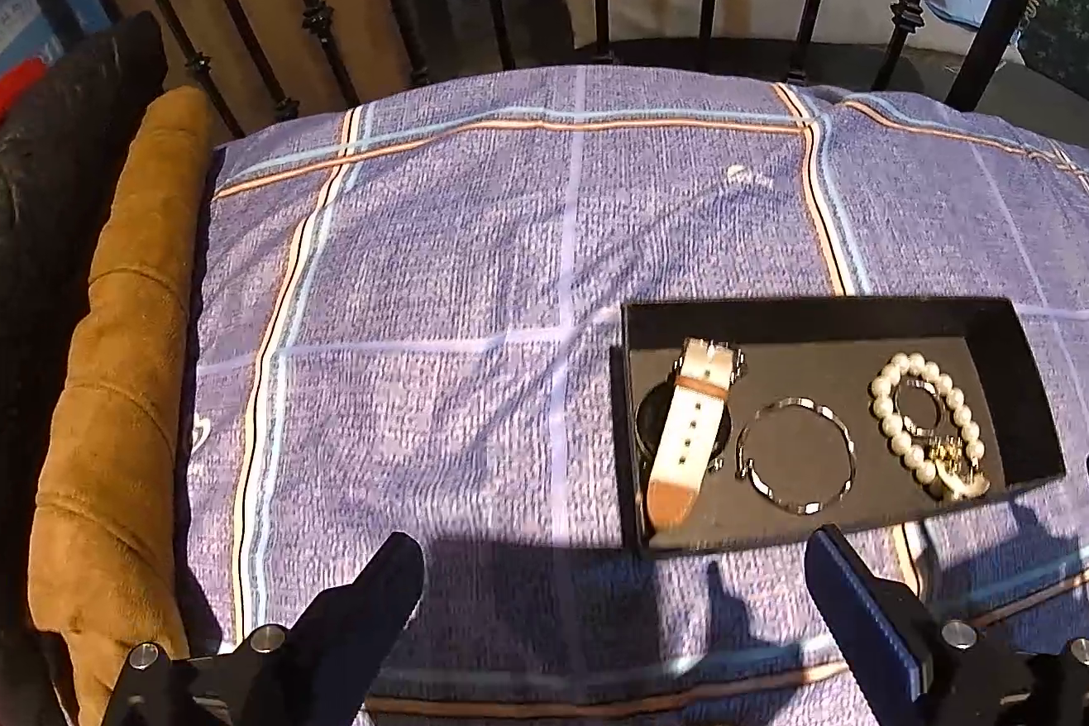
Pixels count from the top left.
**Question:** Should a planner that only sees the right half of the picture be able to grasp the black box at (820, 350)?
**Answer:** yes

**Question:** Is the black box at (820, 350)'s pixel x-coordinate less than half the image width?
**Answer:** no

